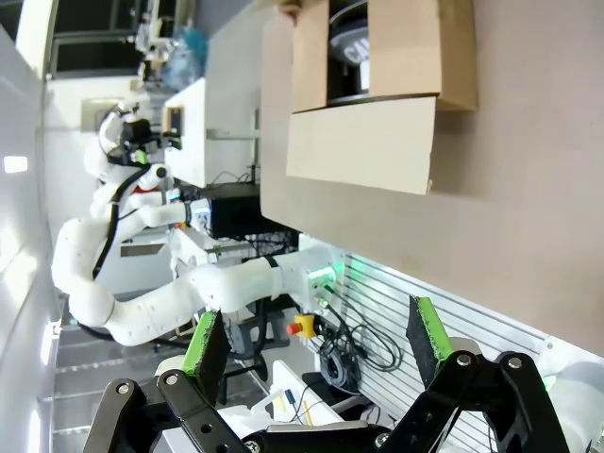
### distance camera the surface at (53, 232)
Round it. Say it as you would aloud.
One hundred forty-six inches.

### i need the depth for the surface at (13, 226)
Round it. Say it as you would aloud.
Ninety-eight inches.

### How far is the box at (387, 94) from where the picture was taken? Round it. Say it as you would aloud.
Seventeen inches.

### In this picture, how far from the camera is the surface at (9, 260)? Round it. Say it as you would aloud.
Ninety inches.

### So how far away from us is the surface at (267, 436) in this picture? Round it. Say it as you would aloud.
Three inches.

### What's the z-distance of the surface at (392, 48) from the camera? Round it. Say it as you would aloud.
Sixteen inches.

